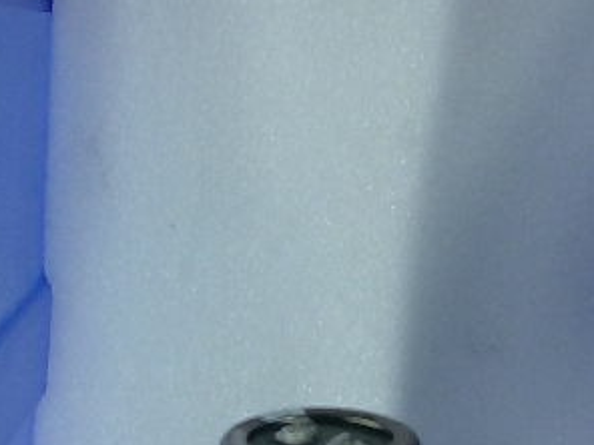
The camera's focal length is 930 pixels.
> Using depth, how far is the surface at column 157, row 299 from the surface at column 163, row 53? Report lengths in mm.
around 68 mm
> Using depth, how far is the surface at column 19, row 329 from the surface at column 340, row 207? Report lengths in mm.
around 91 mm
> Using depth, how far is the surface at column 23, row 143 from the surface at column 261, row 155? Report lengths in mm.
around 64 mm
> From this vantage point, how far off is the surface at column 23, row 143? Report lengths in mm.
around 221 mm
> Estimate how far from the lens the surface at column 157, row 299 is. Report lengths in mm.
around 258 mm
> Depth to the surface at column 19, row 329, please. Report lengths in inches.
around 8.7 in
